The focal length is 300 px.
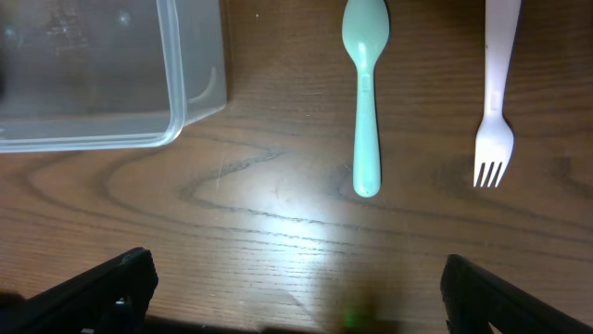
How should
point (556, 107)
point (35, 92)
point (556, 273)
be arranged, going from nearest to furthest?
point (556, 107) → point (556, 273) → point (35, 92)

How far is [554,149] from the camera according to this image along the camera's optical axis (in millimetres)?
222

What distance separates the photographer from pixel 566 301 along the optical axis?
25.2 centimetres

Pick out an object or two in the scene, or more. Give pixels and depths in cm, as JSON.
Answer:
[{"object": "pale fork", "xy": [497, 93], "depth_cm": 21.5}, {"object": "teal spoon", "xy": [365, 102], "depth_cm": 23.4}]

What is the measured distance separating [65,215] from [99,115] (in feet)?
0.42

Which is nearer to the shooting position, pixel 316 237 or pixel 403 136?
pixel 403 136

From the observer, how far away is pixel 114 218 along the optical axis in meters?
0.31

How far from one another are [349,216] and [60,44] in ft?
0.99

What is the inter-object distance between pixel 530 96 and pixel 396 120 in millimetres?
94

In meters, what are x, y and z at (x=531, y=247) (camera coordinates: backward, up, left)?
(-0.245, -0.067, -0.196)

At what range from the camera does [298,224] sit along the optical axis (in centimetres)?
27.7

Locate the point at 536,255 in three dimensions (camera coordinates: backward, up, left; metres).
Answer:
(-0.246, -0.074, -0.201)

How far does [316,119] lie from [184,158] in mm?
127

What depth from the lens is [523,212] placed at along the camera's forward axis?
0.783 ft

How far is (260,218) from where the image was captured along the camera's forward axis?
282 millimetres

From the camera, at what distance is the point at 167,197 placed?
29.4cm

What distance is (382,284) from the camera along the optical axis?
0.28 m

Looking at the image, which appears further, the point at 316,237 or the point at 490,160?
the point at 316,237
